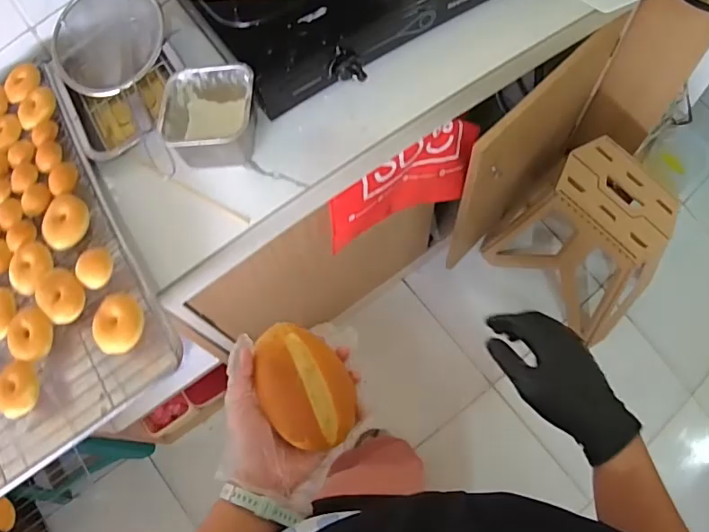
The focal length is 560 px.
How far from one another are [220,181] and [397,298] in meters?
0.69

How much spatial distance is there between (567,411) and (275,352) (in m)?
0.25

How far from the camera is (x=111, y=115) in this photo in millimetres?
757

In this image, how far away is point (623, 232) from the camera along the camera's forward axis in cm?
101.4

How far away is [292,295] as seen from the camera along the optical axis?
3.155ft

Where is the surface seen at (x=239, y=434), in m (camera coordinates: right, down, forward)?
(-0.098, 0.143, 0.449)

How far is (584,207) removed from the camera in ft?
3.41

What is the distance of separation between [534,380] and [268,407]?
8.83 inches

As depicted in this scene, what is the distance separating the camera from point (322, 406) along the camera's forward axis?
0.46 meters

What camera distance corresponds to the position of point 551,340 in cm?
43.0

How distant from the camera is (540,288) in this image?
1.41m

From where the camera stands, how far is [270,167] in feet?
2.34

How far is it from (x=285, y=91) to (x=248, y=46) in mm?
86

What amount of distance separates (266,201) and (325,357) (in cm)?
28.2

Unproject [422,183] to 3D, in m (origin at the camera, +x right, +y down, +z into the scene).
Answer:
(0.112, -0.137, 0.905)

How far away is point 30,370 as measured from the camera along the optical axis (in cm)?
58.0

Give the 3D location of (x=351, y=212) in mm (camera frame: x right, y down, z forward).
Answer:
(-4, -80, 828)
